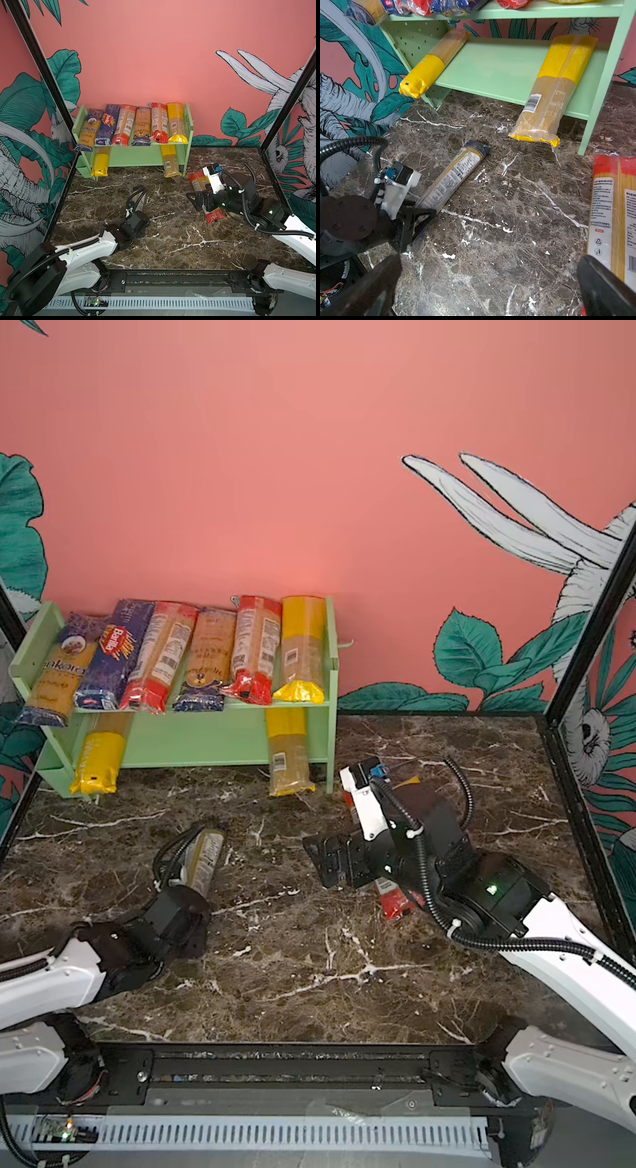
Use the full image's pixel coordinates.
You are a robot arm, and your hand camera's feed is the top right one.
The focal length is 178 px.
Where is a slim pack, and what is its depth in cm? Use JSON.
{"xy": [453, 175], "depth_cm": 43.7}
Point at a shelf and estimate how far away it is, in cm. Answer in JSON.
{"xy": [505, 68], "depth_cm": 42.7}
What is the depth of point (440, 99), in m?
0.638
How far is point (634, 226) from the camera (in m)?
0.290
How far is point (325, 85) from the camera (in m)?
0.519
